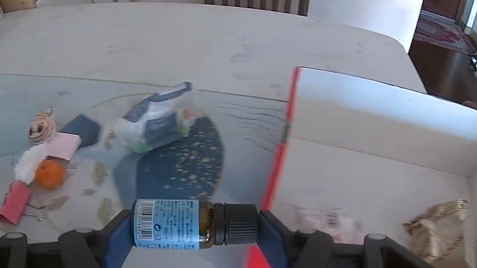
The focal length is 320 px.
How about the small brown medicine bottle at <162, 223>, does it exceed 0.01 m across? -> Yes.
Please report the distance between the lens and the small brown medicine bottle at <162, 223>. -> 12.7 cm.
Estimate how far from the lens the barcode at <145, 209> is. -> 13.0 cm, roughly.
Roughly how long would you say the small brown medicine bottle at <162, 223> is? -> close to 5.1 cm
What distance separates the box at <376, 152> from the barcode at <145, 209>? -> That's roughly 33.6 cm.
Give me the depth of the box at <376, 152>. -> Roughly 35.7 cm.
